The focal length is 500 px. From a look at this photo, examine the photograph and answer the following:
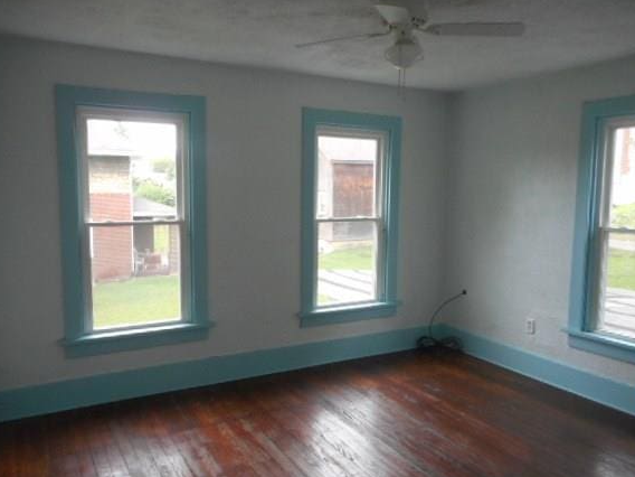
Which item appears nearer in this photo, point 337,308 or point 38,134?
point 38,134

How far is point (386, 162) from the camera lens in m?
4.62

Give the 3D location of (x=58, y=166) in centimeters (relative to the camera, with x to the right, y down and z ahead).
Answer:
(-168, -47, 324)

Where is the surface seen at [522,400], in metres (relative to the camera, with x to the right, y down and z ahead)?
(1.52, 1.19, 3.75)

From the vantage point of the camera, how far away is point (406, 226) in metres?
4.78

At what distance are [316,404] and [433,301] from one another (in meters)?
1.93

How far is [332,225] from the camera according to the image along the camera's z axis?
4.42 metres

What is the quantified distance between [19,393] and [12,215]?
3.79 feet

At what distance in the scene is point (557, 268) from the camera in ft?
13.2

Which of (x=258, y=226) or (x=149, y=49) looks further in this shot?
(x=258, y=226)

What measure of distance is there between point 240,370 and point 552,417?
2.30 meters

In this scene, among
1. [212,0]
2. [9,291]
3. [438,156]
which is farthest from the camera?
[438,156]

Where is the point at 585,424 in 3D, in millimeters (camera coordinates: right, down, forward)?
(1769, 1231, 3356)

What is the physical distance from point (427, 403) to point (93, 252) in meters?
2.60

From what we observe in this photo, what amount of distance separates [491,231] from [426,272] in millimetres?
746

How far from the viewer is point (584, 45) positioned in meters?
3.17

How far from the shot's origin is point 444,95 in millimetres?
4884

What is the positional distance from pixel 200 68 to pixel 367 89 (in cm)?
149

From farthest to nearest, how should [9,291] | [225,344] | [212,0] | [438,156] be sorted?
[438,156] → [225,344] → [9,291] → [212,0]

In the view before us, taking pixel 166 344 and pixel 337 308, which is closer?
pixel 166 344

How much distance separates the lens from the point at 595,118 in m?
3.68

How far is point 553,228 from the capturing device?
13.3ft

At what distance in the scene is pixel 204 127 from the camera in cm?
368
